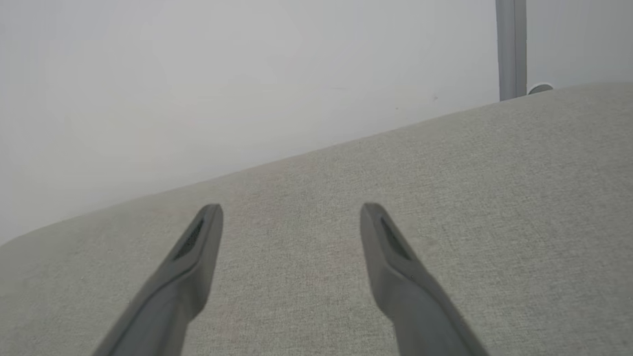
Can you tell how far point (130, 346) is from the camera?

0.063 metres

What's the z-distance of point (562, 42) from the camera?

0.598 metres

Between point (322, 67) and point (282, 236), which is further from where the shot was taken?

Point (322, 67)

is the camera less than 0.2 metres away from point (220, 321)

No

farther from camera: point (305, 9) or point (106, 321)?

Point (305, 9)

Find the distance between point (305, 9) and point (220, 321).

0.461 metres

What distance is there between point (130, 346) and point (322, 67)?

0.559 metres

